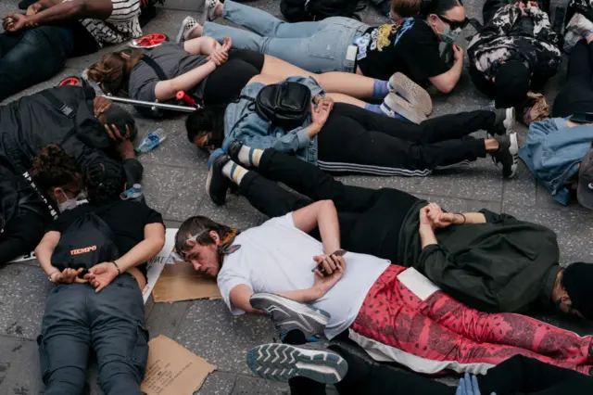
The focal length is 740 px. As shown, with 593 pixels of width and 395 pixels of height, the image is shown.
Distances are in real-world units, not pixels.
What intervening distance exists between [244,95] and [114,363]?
6.34ft

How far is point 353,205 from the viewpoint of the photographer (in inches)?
152

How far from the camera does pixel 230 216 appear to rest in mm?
4285

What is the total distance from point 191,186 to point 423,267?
171 cm

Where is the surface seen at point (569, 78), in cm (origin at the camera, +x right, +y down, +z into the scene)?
(178, -78, 480)

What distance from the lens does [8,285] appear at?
3988 millimetres

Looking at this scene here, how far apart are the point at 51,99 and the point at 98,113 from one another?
0.32 metres

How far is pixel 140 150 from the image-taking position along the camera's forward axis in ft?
15.8

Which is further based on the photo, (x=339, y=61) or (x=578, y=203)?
(x=339, y=61)

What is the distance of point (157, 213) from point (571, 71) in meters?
2.85

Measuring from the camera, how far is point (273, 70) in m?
4.96

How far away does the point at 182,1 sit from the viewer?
6.35 m

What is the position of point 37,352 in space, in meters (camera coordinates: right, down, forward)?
(-1.27, 0.76, 3.61)

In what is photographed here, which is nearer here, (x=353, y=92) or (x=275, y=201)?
(x=275, y=201)

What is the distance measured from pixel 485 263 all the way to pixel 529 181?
1.18 metres

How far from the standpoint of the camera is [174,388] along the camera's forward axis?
132 inches

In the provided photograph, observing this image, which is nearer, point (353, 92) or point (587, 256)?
point (587, 256)

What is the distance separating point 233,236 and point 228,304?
0.36 meters

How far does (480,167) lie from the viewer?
4.44 m

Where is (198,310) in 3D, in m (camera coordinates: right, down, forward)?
(-0.50, 0.57, 3.75)

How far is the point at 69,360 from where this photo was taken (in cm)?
332
